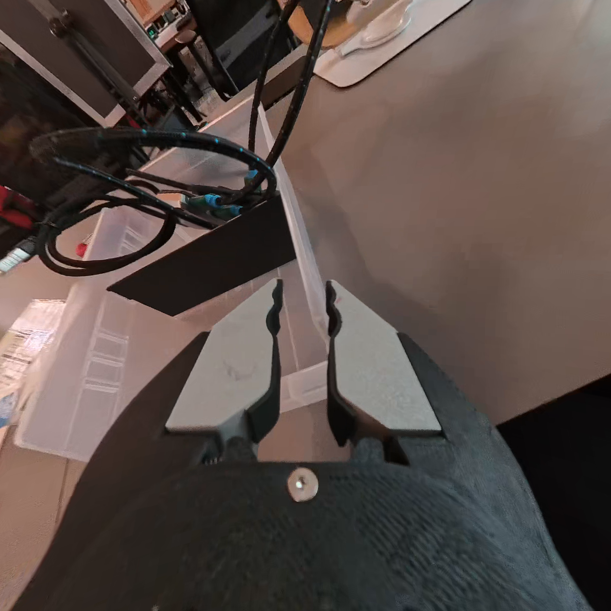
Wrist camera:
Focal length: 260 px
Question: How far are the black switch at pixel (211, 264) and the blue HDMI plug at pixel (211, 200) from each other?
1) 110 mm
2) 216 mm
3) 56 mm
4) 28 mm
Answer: 3)

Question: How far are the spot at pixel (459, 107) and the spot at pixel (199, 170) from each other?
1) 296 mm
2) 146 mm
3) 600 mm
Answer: 1)

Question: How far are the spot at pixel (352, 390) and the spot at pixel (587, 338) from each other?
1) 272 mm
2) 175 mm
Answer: 2)

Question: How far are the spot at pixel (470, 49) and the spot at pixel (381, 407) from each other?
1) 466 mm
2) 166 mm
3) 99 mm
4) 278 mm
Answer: 1)

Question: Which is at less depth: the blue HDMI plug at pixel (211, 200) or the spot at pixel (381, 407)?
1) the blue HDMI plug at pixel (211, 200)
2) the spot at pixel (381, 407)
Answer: 2)

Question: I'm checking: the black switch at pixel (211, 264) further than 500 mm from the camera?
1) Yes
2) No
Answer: 2)

